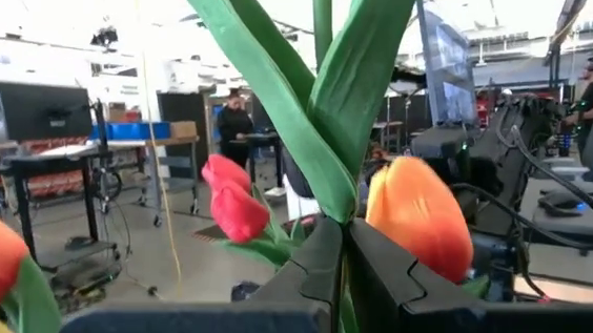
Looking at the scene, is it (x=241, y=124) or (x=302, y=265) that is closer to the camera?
(x=302, y=265)

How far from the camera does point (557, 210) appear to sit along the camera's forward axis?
872 millimetres

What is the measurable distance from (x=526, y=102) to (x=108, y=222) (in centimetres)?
442.7

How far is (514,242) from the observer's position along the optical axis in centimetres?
50.8

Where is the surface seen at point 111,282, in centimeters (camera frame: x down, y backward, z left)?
(91.6, -273.4, 145.6)

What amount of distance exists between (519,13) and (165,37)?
5.00 m

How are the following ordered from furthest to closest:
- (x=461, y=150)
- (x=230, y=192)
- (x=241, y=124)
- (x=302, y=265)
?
(x=241, y=124) > (x=461, y=150) > (x=230, y=192) > (x=302, y=265)

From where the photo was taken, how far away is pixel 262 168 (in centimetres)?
507.3

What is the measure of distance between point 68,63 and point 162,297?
425.4 centimetres

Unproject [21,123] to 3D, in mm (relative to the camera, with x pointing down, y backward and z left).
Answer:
(-292, -2390, 1863)

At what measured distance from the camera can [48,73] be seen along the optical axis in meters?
4.93

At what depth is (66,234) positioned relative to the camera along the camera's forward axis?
360.2 centimetres

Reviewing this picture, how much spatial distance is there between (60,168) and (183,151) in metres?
1.52

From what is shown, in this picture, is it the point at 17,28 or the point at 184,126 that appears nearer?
the point at 184,126

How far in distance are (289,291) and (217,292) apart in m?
2.59

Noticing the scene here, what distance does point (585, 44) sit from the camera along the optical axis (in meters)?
4.33

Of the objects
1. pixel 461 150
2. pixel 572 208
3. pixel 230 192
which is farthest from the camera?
pixel 572 208

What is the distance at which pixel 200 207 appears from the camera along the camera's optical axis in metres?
4.43

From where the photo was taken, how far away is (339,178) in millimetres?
99

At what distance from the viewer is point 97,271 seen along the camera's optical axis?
9.528 ft

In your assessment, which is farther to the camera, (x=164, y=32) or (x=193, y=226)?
(x=164, y=32)

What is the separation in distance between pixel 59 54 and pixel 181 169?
8.638 feet

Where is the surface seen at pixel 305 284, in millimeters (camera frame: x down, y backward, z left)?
(22, -63, -2)
